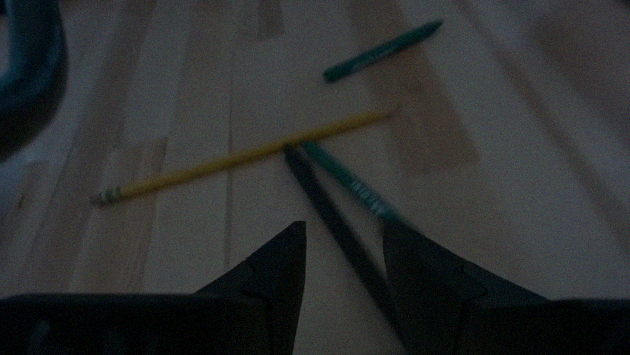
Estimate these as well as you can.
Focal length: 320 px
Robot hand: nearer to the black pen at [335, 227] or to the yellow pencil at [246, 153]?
black pen
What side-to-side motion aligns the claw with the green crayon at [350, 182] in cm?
right: 0.7
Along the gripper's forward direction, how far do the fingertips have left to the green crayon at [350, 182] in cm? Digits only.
5.7
